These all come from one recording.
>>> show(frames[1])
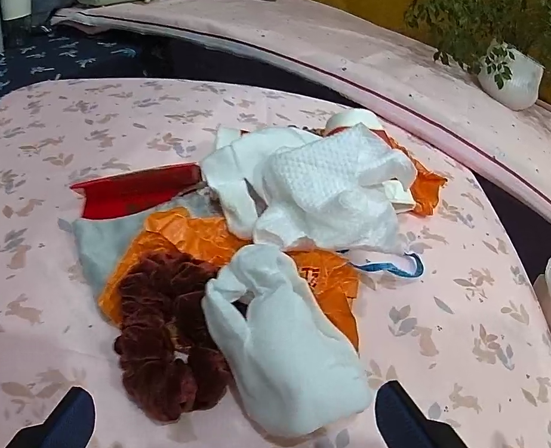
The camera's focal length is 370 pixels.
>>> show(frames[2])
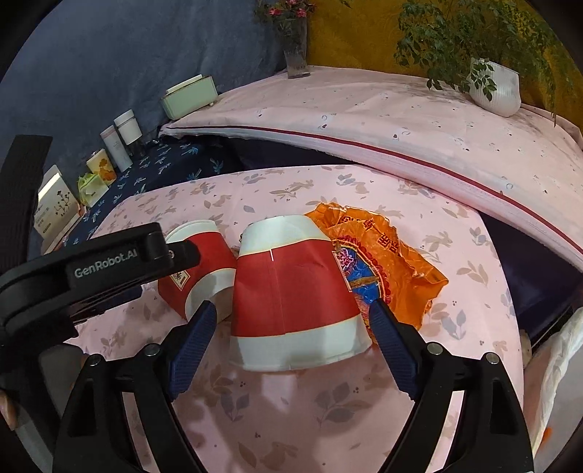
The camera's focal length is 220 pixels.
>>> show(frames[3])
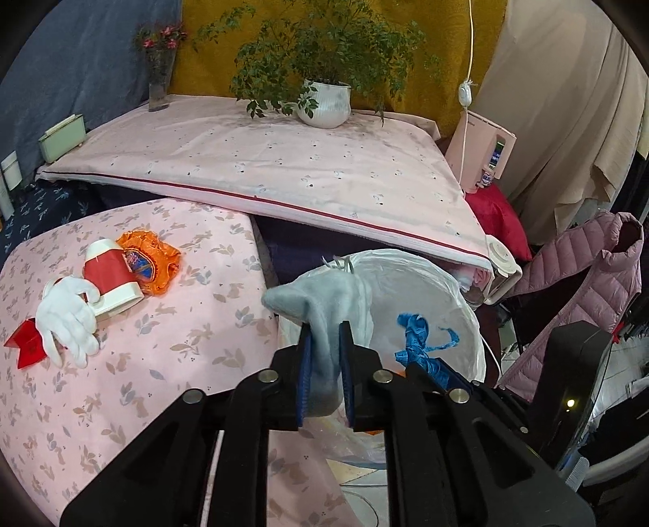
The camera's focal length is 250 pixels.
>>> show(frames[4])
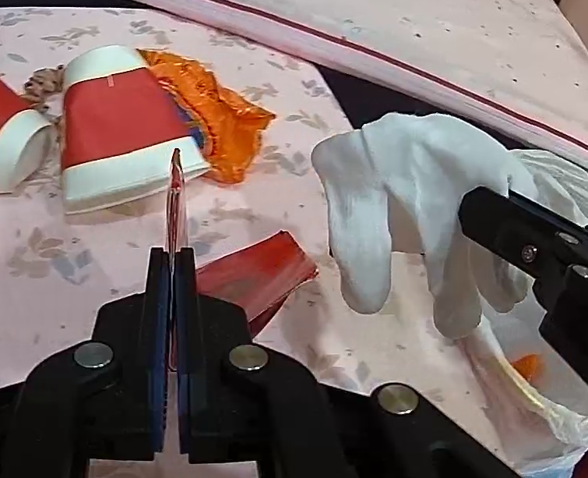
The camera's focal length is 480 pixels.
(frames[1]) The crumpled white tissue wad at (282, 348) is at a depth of 6.2 in.
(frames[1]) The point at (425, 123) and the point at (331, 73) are 5.9 in apart.
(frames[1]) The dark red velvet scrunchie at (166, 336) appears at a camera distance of 6.7 in.
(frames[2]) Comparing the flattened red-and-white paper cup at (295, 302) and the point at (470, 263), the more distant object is the point at (470, 263).
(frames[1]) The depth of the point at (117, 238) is 9.2 in.
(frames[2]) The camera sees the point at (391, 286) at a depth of 5.9 in.
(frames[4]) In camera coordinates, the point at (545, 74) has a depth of 20.2 in.
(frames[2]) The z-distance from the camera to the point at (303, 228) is 5.2 in.
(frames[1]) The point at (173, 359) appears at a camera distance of 6.5 in.
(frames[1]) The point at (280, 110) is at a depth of 17.2 in.
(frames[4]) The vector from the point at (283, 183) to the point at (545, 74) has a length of 16.0 in.
